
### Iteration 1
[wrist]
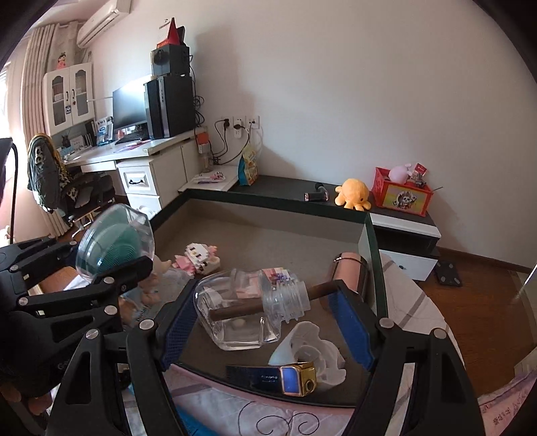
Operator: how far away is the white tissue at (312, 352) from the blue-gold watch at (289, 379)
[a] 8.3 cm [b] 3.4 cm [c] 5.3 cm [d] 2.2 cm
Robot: d
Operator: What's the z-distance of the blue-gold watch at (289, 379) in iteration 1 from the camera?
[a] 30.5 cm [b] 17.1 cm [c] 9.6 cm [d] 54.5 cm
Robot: c
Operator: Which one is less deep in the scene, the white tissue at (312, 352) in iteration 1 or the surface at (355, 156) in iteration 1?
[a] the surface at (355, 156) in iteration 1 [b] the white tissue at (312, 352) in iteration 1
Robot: b

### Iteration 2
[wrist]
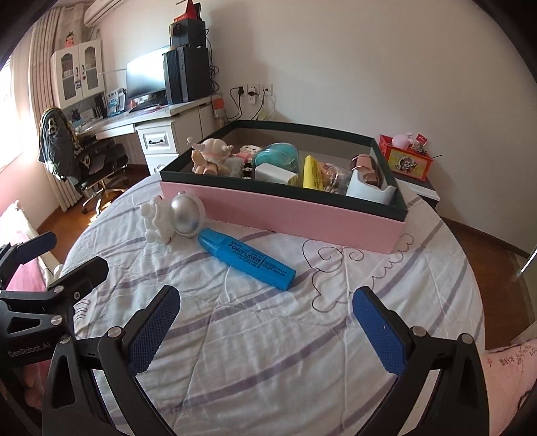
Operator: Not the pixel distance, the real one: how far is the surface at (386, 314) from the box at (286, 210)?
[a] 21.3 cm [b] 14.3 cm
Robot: b
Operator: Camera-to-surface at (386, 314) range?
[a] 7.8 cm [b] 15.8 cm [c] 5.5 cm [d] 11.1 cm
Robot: a
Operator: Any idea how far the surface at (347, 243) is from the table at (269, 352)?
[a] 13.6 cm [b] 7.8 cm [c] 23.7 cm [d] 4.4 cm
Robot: a

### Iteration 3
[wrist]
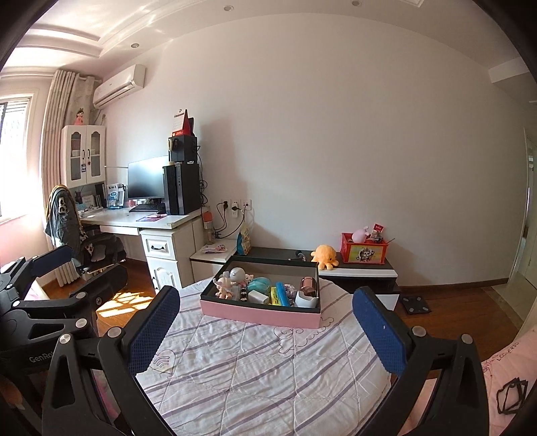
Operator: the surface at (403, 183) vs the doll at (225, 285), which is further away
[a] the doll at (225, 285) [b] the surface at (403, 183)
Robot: b
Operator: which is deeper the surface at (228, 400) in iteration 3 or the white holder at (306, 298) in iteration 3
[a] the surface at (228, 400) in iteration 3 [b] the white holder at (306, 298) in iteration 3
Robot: b
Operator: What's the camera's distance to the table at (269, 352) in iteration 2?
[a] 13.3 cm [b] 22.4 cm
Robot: a
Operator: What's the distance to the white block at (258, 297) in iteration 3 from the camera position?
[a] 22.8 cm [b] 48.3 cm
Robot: b
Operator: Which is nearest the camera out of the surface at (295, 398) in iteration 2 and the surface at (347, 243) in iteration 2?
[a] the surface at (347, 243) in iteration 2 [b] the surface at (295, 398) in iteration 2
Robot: b
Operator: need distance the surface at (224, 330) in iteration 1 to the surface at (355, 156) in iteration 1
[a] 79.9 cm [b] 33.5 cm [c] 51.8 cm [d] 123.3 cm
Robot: d
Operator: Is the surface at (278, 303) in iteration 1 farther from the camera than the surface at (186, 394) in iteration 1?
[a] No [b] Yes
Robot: a
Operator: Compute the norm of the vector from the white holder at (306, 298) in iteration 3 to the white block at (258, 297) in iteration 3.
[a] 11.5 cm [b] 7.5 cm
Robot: a
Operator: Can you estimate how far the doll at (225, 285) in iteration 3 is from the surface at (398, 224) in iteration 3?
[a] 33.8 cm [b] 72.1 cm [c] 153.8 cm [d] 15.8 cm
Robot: c
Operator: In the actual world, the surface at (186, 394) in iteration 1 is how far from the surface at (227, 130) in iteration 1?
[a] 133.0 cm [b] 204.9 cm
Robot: a
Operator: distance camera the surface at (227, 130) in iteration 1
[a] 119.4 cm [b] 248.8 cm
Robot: a
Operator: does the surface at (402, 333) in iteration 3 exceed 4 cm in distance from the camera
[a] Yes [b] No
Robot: a
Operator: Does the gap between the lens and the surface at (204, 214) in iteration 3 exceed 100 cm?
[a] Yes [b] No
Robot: a
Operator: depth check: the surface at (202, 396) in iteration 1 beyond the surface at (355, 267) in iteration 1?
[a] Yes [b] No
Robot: b
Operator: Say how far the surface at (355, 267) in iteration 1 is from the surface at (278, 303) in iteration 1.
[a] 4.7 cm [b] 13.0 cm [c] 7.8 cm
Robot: b
